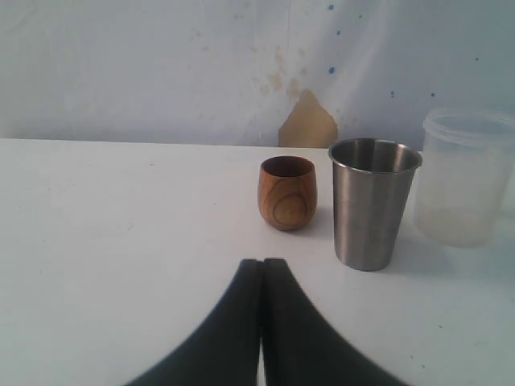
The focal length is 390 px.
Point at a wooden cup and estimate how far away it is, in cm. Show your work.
Position in the image: (287, 192)
Edge pixels: (287, 156), (287, 231)
Size in the image = 231 - 156 = 75 px
Actual size ≈ 9.5 cm
Depth = focal length × actual size / size in the image = 390 × 9.5 / 75 = 49.4 cm
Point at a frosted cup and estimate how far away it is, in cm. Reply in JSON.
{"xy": [463, 177], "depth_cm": 42.8}
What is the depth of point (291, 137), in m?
0.780
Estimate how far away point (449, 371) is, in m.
0.314
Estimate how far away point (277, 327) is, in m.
0.080
